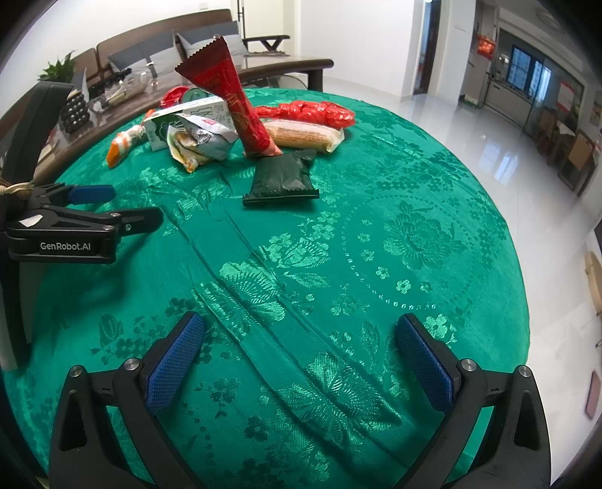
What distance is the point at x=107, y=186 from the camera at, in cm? Estimated at 17.0 cm.
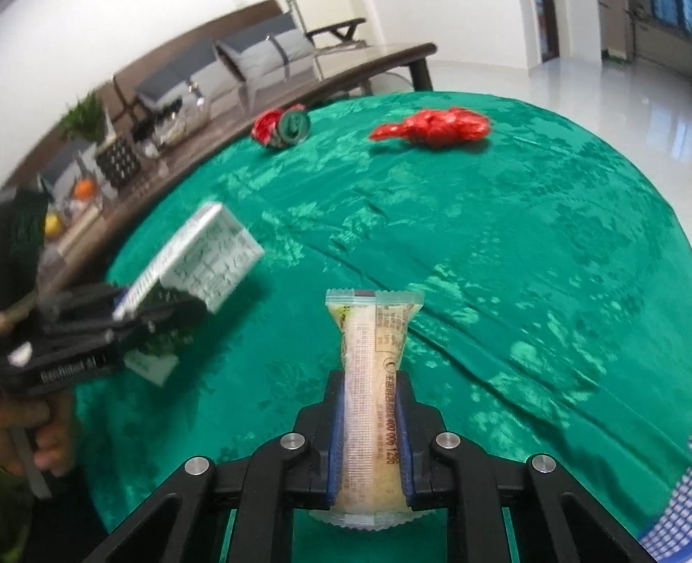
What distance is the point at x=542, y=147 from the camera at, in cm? Estimated at 24.7 cm.
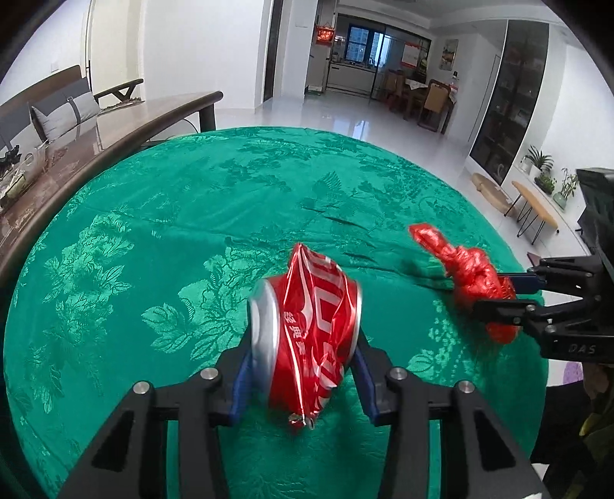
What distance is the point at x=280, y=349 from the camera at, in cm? Estimated at 8.3 cm.
